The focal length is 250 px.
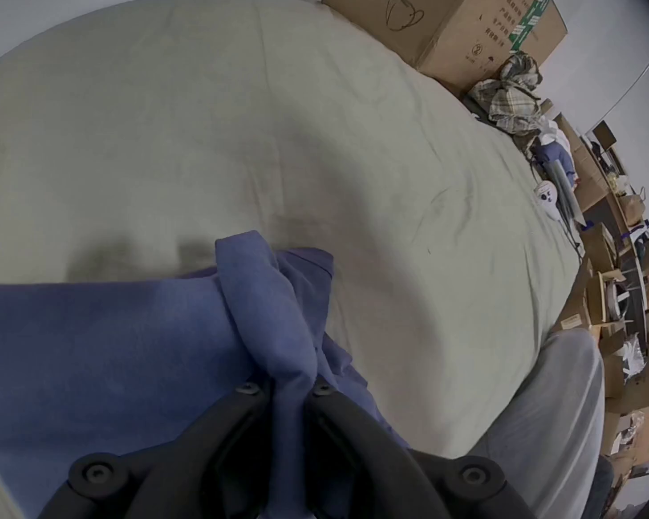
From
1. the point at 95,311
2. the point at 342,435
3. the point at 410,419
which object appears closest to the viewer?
the point at 342,435

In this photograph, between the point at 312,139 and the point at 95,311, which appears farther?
the point at 312,139

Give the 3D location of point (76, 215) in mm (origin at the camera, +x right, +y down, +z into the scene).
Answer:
(-182, -35, 123)

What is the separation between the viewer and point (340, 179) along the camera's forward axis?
0.222 m

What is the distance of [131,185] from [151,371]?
14.0 centimetres

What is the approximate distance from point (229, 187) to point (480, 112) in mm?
711

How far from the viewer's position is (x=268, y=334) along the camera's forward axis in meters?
0.114

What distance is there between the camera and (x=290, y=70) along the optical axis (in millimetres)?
279

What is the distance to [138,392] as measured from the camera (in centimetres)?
8.9

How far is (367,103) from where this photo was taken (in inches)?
11.86

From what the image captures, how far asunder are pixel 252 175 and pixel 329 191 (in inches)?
2.59

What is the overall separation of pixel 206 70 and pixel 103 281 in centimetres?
27.3

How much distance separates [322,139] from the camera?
0.773ft

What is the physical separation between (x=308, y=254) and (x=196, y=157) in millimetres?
124

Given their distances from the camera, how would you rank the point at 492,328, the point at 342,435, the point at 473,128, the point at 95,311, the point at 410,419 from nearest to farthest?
the point at 342,435, the point at 95,311, the point at 410,419, the point at 492,328, the point at 473,128

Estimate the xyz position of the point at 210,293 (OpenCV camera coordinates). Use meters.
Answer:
(-0.060, 0.018, 0.123)

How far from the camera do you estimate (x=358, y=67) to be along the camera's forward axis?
356 mm

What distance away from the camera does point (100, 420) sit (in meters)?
0.074

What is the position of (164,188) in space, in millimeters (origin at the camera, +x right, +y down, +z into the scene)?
(-118, -54, 158)

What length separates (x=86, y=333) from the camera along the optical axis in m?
0.088

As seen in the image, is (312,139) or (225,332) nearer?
(225,332)

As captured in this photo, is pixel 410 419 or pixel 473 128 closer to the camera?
pixel 410 419

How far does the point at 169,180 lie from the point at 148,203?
0.026m
